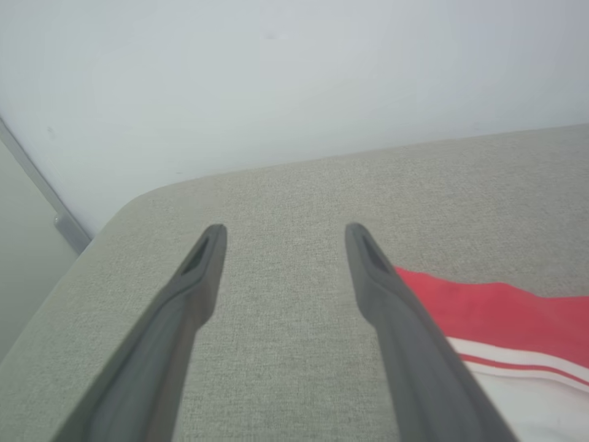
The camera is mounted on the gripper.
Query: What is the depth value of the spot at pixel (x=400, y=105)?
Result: about 566 mm
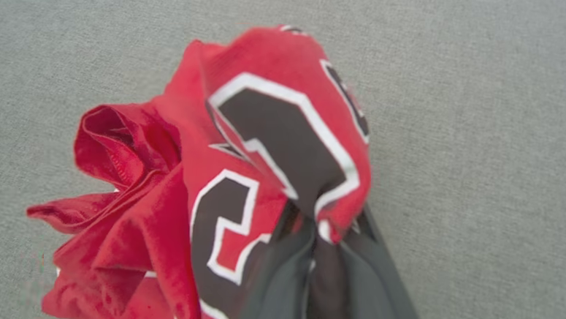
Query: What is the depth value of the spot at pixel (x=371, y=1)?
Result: about 304 mm
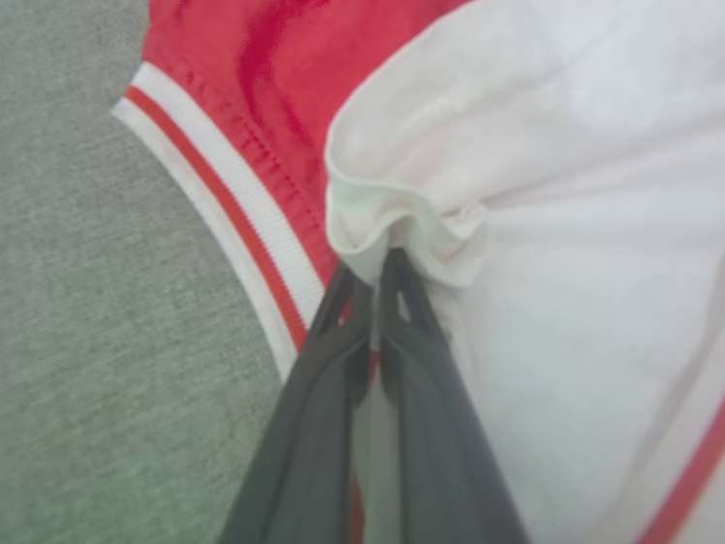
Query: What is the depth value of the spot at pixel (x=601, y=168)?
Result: about 102 mm
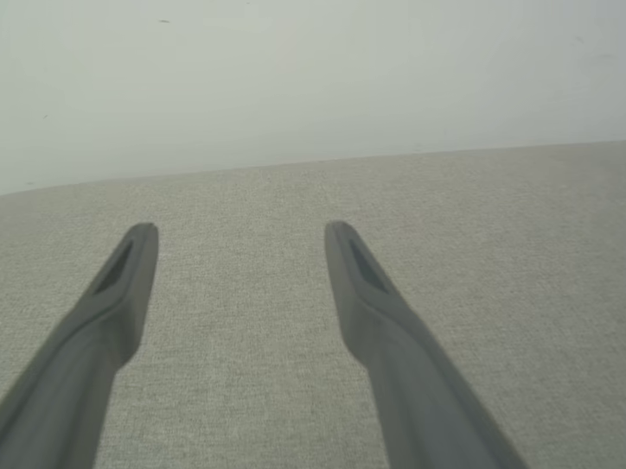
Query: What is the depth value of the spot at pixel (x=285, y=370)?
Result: about 251 mm
